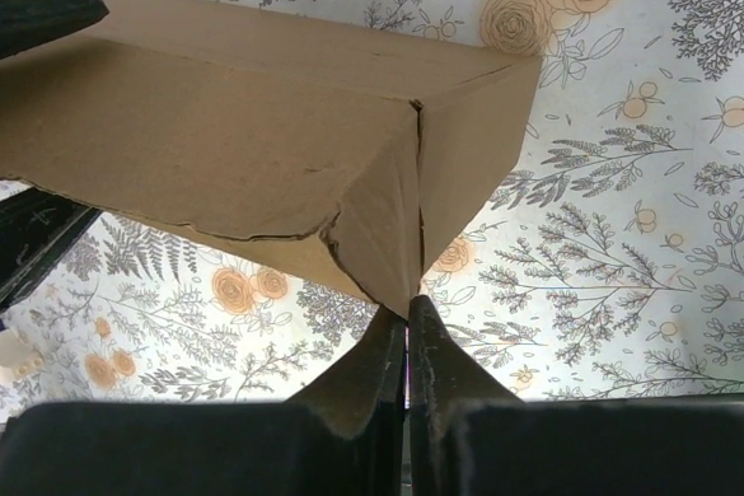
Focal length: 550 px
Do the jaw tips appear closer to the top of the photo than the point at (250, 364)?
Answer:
Yes
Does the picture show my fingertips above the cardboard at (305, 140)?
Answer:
No
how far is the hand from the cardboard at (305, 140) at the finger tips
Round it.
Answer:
Approx. 2 in
